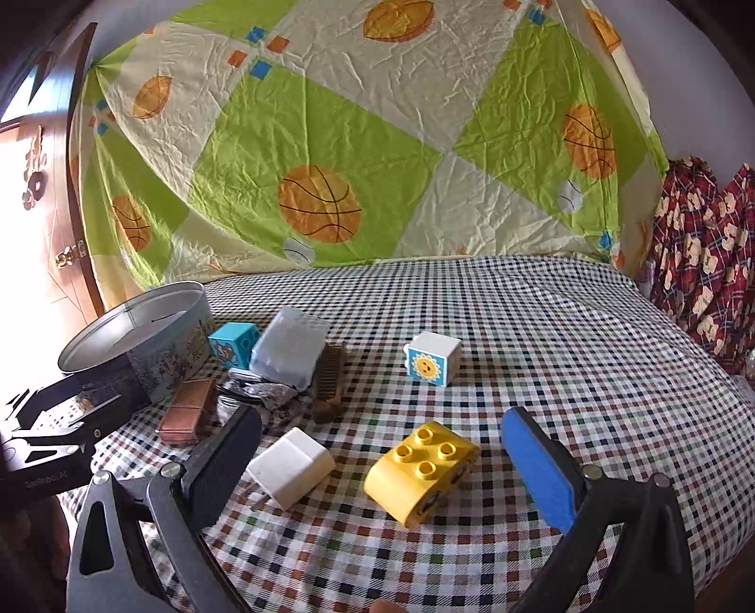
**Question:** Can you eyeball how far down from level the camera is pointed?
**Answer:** 25°

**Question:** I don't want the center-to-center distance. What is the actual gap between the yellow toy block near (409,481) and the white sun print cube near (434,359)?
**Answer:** 3 inches

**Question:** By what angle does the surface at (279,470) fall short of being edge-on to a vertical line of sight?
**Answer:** 89°

